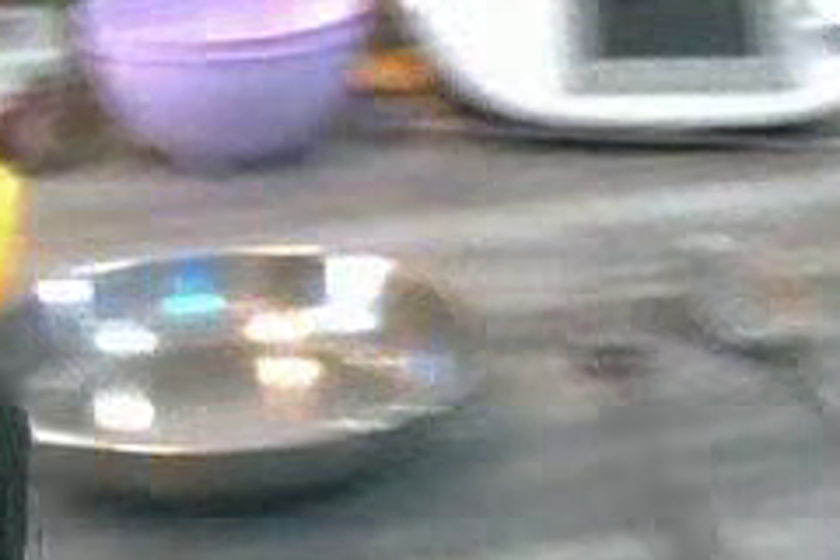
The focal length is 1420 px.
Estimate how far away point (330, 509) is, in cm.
39.7
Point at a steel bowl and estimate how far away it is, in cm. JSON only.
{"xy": [222, 376], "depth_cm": 46.2}
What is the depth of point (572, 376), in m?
0.473
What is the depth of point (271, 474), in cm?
38.0
